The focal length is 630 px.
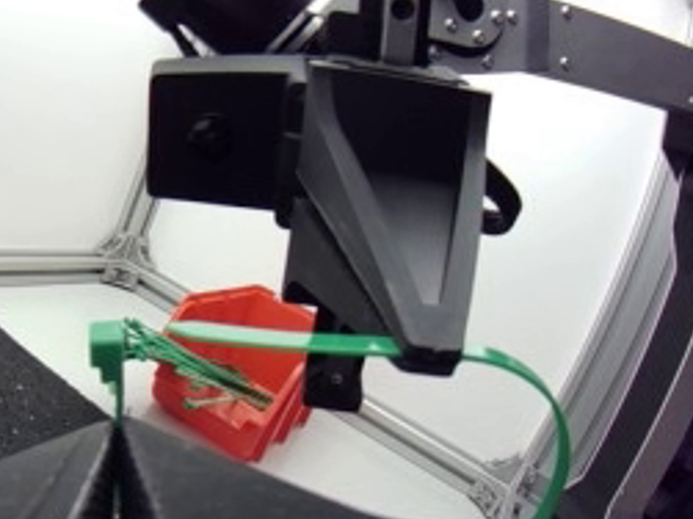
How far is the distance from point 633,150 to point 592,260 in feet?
0.50

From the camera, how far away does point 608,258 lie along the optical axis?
78.0cm

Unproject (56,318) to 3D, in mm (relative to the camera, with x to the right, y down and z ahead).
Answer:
(-353, 75, 707)

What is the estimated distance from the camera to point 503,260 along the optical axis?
32.44 inches

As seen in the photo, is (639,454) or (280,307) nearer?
(639,454)

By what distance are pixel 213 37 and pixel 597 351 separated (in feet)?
2.18

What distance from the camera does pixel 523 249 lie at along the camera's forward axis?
2.675ft

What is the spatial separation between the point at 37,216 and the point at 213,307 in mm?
318

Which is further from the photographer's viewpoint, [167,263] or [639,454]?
[167,263]

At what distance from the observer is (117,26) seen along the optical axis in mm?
779

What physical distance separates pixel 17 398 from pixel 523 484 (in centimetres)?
61.2

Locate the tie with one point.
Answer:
(321, 343)

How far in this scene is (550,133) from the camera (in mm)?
801

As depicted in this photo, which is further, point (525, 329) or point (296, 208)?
point (525, 329)

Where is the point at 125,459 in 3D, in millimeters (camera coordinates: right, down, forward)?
(-30, 29, 82)

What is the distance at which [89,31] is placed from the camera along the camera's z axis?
2.425 ft

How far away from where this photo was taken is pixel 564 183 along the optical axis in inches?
31.41

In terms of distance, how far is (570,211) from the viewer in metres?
0.80
